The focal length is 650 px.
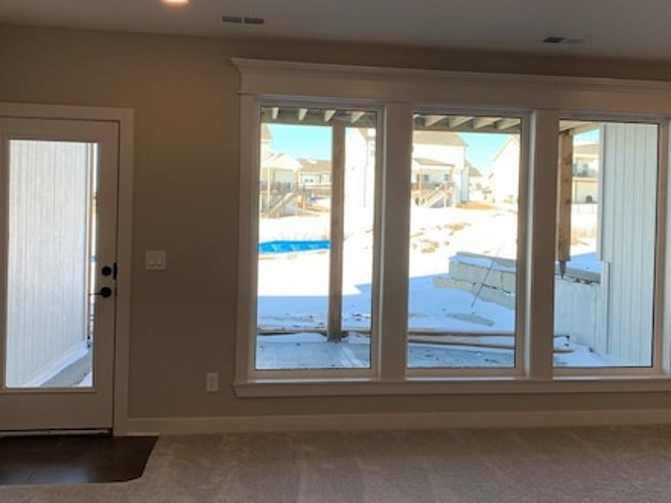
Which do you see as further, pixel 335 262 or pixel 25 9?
pixel 335 262

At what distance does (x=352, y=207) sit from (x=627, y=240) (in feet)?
6.66

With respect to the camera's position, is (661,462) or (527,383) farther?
(527,383)

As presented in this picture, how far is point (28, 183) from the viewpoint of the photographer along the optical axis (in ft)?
13.7

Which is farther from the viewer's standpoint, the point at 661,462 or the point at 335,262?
the point at 335,262

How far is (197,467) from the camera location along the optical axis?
11.9 ft

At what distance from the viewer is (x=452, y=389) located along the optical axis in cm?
437

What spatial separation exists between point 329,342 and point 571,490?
1.81 meters

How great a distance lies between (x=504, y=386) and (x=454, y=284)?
770mm

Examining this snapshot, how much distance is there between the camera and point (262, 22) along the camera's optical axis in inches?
148

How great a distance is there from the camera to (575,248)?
455 cm

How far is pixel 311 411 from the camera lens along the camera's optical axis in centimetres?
431

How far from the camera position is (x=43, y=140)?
4111 millimetres

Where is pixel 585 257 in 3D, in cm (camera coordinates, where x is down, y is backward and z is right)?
(4, -457, 179)

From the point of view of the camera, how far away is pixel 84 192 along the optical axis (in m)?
4.16

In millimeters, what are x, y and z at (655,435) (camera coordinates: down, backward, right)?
(1211, -4191, 2102)

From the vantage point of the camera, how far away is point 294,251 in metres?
4.41

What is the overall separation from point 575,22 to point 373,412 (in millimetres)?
2713

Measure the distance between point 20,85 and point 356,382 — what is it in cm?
279

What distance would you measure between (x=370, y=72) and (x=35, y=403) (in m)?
2.96

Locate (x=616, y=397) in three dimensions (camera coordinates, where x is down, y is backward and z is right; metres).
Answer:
(1.02, -4.46, 1.97)
